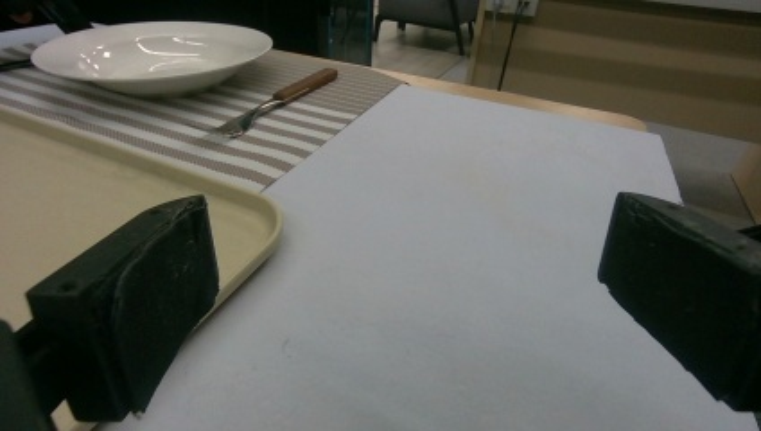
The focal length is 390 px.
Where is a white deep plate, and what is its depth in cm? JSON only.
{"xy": [144, 58], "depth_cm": 43.4}
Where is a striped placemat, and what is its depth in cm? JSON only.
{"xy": [160, 128], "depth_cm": 32.2}
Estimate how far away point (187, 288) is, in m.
0.076
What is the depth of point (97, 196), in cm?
23.8
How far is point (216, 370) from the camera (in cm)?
15.5
